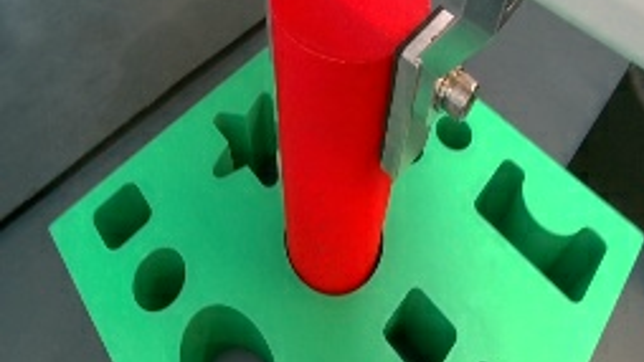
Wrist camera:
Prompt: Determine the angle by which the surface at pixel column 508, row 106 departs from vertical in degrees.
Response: 90

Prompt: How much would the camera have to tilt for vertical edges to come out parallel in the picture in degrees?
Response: 55

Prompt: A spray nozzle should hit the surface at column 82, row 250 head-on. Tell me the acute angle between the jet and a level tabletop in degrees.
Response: 88

